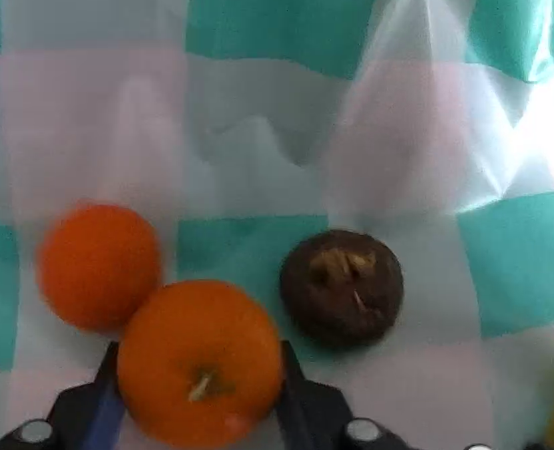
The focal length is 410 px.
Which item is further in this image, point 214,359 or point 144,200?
point 144,200

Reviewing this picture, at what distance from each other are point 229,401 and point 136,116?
0.09m

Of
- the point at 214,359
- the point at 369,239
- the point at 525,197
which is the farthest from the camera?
the point at 525,197

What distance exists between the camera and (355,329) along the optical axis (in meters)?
0.12

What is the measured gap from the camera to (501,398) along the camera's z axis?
4.95 inches

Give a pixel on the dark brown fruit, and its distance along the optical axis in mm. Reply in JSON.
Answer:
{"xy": [342, 286], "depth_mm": 127}

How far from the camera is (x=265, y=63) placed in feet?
0.39

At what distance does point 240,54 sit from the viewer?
0.379ft

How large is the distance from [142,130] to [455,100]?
0.11m

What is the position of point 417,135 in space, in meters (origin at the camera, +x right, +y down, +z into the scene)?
(0.052, -0.033, 0.141)

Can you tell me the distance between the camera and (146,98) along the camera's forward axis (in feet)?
0.38

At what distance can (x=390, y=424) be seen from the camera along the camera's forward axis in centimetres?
11.7

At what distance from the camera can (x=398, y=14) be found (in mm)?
111

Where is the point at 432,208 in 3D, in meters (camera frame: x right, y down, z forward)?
(0.063, -0.007, 0.158)

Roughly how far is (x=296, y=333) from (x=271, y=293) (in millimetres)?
16

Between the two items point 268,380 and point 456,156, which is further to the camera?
point 456,156

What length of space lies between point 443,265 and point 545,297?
0.05m

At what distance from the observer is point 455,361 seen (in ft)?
0.44
